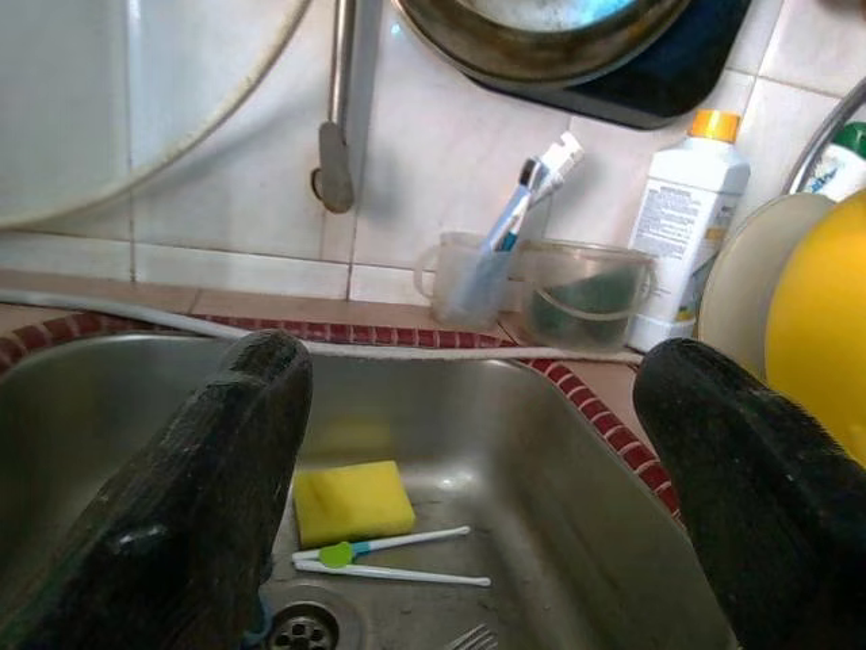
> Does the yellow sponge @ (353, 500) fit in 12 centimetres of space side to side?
Yes.
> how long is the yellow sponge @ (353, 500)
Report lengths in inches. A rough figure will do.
It comes to about 4 inches.
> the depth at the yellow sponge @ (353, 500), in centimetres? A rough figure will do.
That's 46 centimetres.
